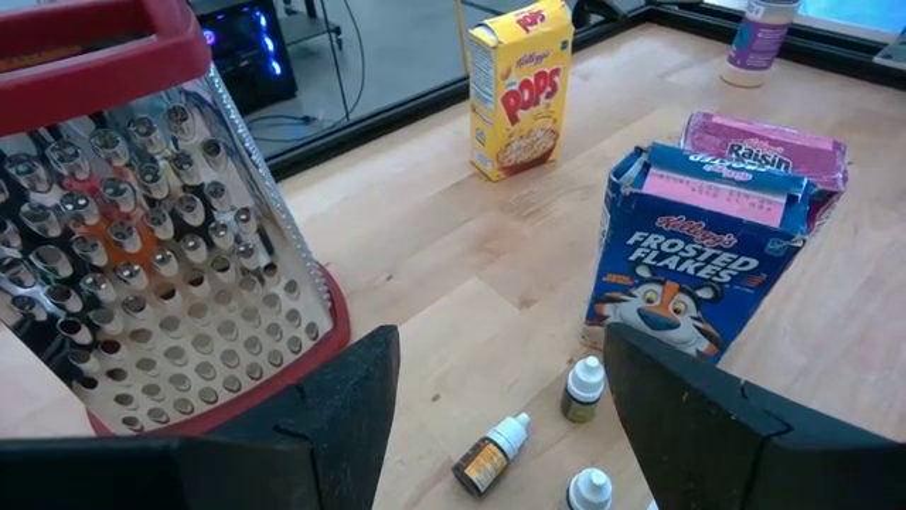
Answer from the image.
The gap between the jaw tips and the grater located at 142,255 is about 16.1 cm.
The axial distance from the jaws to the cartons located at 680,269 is 10.2 cm.
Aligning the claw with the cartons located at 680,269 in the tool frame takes 9.3 cm right and 2.2 cm down.
